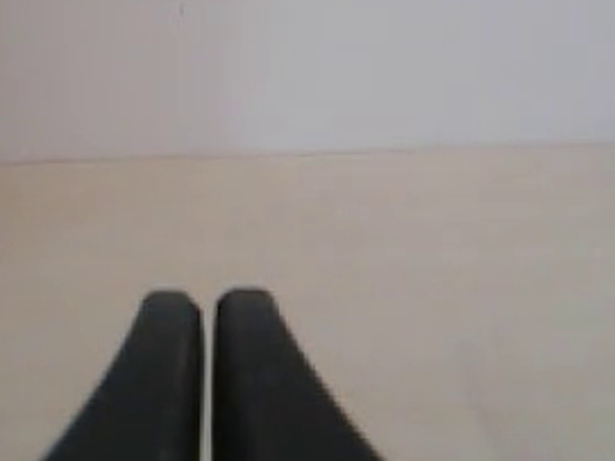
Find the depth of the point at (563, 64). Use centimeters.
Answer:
About 68.5 centimeters from the camera.
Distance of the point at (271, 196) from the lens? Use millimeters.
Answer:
Looks like 663 millimeters.
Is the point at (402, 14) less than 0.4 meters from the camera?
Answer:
No
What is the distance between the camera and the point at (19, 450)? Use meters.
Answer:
I'd say 0.479 meters.
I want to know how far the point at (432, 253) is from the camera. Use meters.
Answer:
Roughly 0.611 meters from the viewpoint.
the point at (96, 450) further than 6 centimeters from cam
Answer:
Yes
